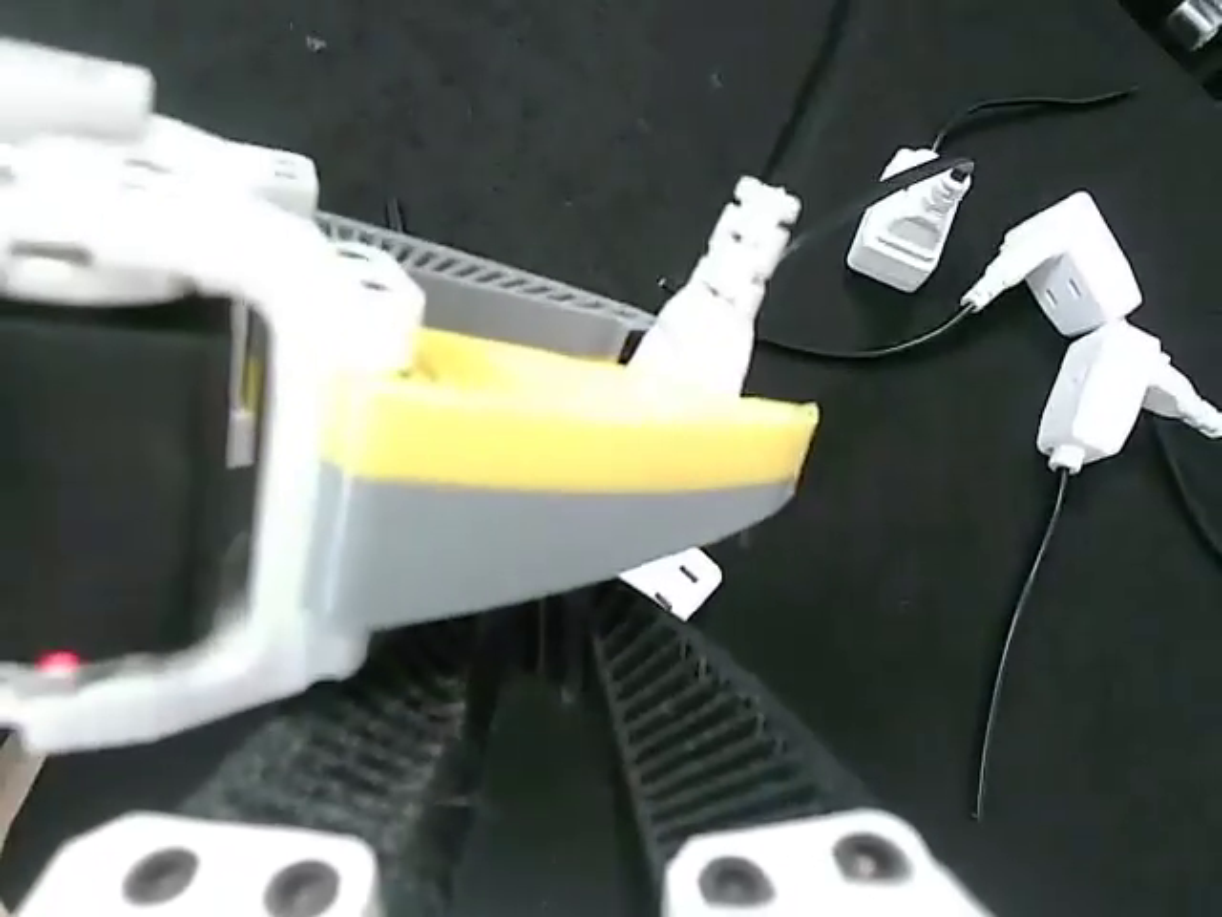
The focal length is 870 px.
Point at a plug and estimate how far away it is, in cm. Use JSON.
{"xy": [1066, 253], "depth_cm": 32.6}
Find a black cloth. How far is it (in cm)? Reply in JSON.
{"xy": [569, 142], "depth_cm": 32.8}
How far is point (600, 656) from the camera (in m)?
0.11
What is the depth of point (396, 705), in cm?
9.6
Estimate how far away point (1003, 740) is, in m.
0.29
